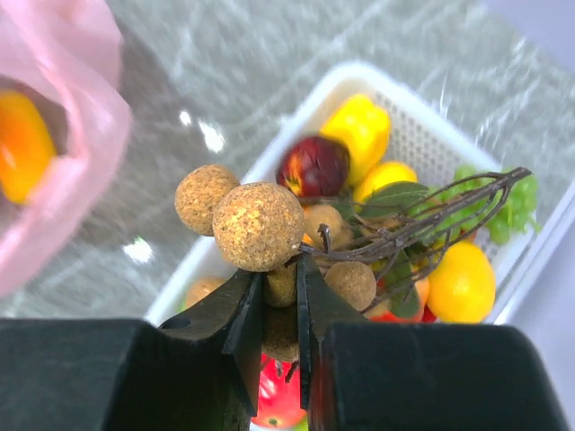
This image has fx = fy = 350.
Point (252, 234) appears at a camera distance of 0.106 metres.
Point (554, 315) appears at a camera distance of 0.454 metres.
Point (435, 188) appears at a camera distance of 0.416 metres.
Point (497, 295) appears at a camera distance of 0.470 metres.
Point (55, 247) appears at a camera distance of 0.266 metres.
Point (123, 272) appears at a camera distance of 0.424 metres.
